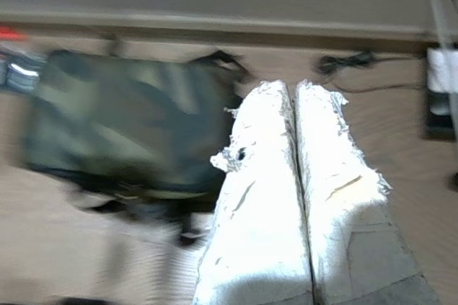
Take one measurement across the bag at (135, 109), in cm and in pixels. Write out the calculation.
Actual span ~ 21.5 cm
Opposite edges: (135, 59), (135, 200)
Apparent span = 200 - 59 = 141 px
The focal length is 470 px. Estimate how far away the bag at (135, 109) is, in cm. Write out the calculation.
Depth = focal length * actual span / apparent span = 470 * 21.5 / 141 = 71.7 cm
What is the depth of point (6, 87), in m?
0.94
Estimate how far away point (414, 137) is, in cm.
82.8
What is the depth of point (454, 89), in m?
0.78
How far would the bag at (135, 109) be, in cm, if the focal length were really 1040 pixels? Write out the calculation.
Depth = focal length * actual span / apparent span = 1040 * 21.5 / 141 = 158.6 cm
